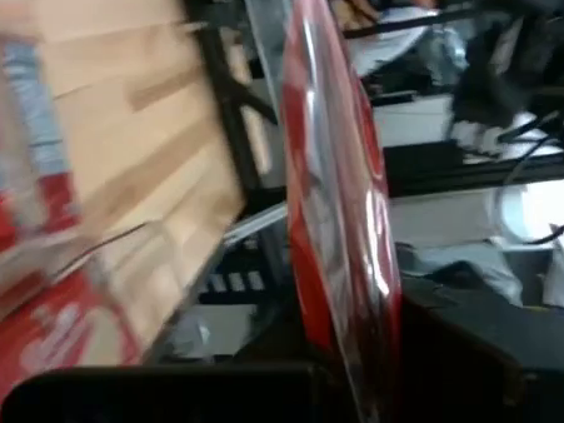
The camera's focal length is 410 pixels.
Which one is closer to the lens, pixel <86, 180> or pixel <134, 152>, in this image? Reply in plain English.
The closer one is pixel <86, 180>.
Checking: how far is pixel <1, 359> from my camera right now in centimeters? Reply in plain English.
33.1 centimetres from the camera.
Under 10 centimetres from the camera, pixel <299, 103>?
yep
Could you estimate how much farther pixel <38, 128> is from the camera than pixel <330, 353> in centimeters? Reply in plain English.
31.1 centimetres, approximately.
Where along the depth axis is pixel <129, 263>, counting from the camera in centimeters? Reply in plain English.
The depth is 48.2 centimetres.
